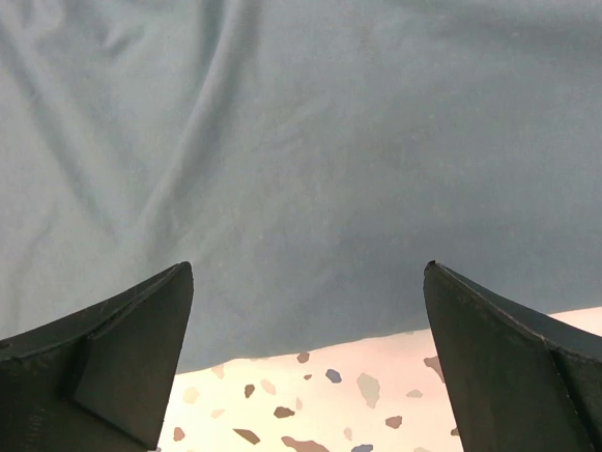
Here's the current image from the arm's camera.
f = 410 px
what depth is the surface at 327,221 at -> The surface at 327,221 sits about 22.6 centimeters away.
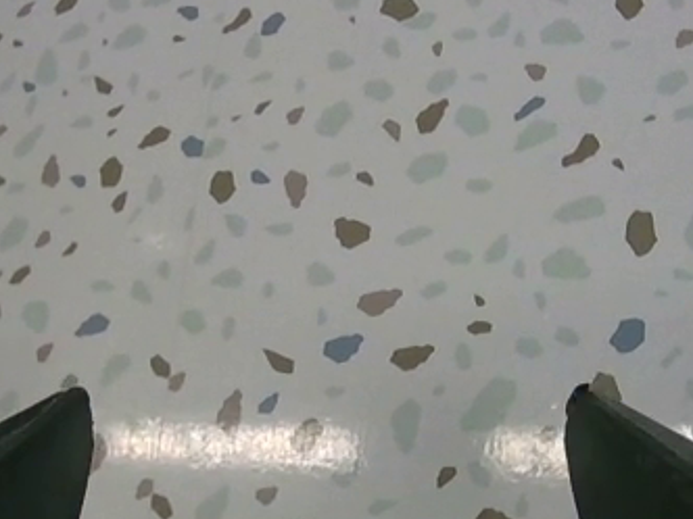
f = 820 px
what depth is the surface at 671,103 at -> The surface at 671,103 sits about 36.4 centimeters away.
